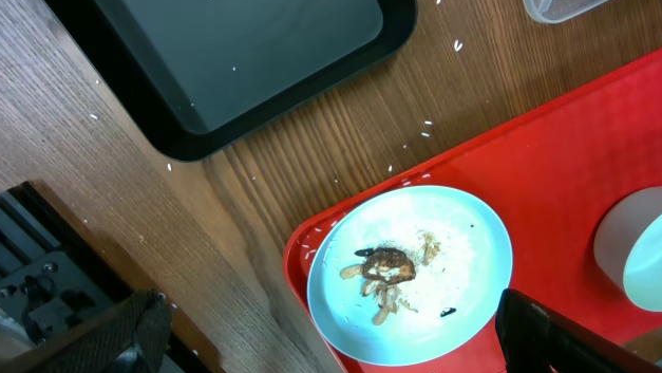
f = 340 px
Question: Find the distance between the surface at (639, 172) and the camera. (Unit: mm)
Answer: 314 mm

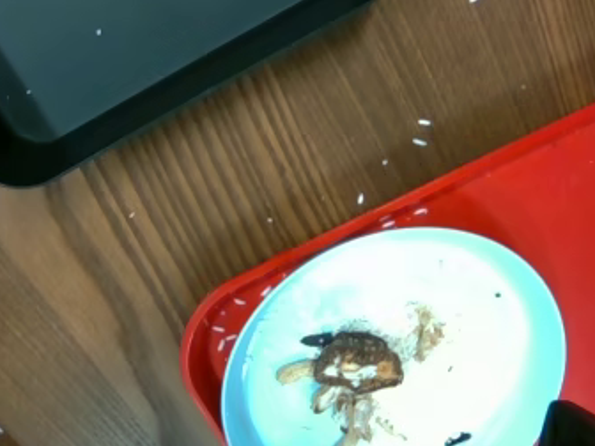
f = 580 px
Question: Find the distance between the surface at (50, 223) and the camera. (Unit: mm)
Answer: 265 mm

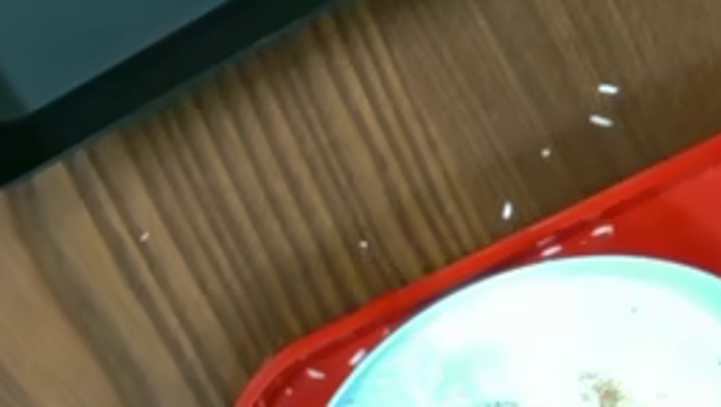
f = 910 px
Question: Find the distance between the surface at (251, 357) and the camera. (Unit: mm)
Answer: 289 mm

